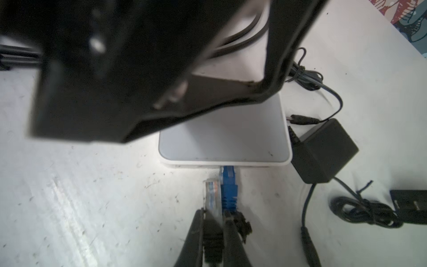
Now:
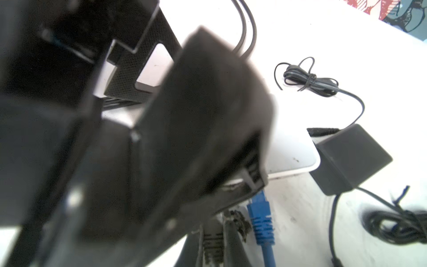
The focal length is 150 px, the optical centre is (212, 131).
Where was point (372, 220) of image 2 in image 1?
[338, 203]
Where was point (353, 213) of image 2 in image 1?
[324, 196]
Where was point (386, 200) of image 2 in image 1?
[352, 189]
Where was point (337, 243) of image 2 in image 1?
[307, 217]
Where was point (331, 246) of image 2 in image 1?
[302, 218]
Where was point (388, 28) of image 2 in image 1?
[396, 35]
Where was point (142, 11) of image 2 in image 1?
out of view
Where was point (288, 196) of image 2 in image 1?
[276, 176]
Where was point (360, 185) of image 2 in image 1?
[335, 175]
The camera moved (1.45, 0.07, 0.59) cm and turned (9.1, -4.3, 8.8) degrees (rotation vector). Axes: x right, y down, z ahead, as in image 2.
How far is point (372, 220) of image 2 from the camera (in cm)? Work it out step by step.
In image 1: (338, 203)
Lens distortion: small, but non-square pixels can throw off triangulation
Depth ≈ 10.8 cm
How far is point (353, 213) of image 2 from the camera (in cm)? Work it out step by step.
In image 1: (324, 196)
Lens distortion: small, but non-square pixels can throw off triangulation
Depth ≈ 11.5 cm
